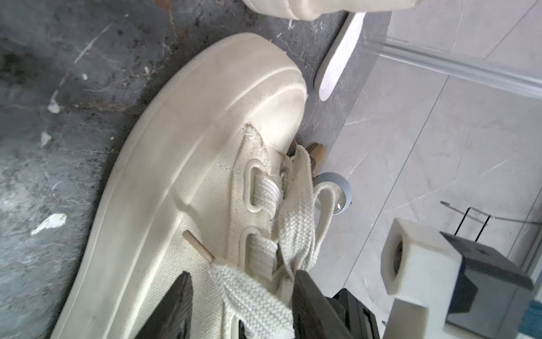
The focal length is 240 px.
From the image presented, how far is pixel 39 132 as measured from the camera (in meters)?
0.078

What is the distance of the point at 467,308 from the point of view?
0.364 feet

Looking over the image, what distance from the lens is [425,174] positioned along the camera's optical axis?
68.4 centimetres

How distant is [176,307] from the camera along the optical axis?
0.075 metres

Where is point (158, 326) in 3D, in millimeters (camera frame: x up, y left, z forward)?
(-41, 32, 67)

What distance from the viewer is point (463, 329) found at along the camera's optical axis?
4.47 inches

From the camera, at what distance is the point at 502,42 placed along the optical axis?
58.2 centimetres

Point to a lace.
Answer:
(253, 307)

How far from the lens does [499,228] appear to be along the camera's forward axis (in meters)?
0.624

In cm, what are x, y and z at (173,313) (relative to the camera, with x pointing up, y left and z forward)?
(-4.1, 3.0, 7.3)

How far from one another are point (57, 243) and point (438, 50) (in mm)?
861

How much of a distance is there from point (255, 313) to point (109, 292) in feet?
0.216

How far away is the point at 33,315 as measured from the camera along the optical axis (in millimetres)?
109

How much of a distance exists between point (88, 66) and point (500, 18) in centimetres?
74.4

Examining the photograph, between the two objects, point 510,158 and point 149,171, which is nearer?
point 149,171

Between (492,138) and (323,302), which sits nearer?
(323,302)

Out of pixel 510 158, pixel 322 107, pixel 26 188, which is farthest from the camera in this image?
pixel 510 158

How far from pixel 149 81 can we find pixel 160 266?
79mm
